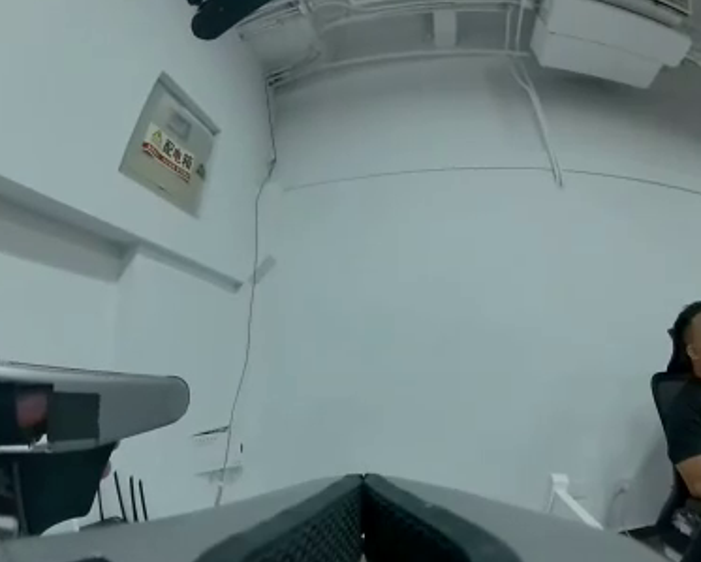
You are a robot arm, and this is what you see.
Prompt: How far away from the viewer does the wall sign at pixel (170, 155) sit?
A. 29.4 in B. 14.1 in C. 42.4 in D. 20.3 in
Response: C.

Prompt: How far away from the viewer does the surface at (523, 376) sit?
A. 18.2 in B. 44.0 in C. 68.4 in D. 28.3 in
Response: B.

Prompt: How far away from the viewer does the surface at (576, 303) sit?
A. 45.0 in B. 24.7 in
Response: A.

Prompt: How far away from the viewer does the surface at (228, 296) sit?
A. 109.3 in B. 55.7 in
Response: B.

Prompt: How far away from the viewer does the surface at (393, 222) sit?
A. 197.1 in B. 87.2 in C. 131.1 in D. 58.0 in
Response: D.

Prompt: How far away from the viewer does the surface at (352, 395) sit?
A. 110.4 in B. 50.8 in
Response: B.

